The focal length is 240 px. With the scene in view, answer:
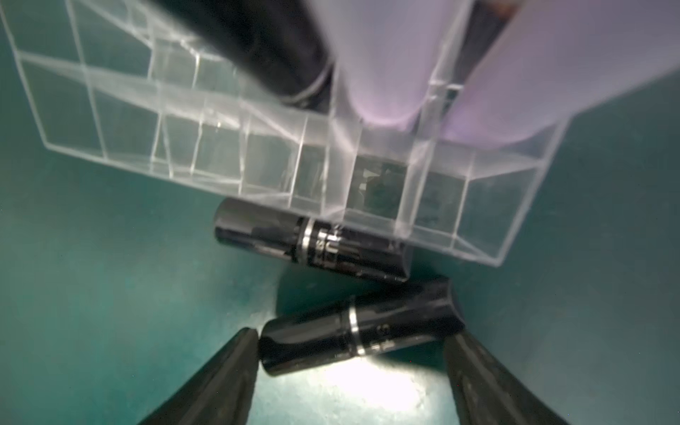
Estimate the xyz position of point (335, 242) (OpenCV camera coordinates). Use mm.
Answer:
(-4, 12, 87)

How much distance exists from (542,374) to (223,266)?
14.5cm

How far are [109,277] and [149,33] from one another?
0.116 m

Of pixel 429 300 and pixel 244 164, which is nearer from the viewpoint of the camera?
pixel 429 300

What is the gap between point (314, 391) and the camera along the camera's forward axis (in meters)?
0.110

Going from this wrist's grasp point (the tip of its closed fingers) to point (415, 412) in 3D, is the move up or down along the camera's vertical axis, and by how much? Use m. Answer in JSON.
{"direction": "down", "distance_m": 0.033}

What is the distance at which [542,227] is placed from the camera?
0.315 feet

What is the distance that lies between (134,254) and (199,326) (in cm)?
4.9

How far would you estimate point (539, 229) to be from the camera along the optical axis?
0.096 metres

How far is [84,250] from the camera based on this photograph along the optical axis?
0.412 feet

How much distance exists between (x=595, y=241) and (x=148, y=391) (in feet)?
0.704

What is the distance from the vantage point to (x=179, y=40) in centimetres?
11.4

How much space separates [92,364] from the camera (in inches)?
4.97

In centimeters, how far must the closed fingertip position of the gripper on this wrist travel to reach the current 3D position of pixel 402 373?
3.0

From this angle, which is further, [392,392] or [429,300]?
[392,392]

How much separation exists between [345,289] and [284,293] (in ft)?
0.094

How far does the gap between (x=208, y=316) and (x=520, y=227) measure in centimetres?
14.5

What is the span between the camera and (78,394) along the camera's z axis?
0.128 metres

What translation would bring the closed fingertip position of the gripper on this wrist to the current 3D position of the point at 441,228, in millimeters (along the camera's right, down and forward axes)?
(39, -42, 5)

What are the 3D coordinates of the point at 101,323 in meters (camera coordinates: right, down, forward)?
(-0.129, 0.057, 0.125)

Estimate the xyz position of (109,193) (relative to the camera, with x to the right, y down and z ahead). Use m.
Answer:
(-0.123, -0.007, 0.123)

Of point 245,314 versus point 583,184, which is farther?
point 245,314

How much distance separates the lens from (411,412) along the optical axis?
4.10 inches

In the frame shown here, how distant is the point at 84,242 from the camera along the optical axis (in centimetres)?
12.5

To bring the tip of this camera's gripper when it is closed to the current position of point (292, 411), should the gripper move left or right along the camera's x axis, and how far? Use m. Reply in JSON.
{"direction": "left", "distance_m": 0.026}
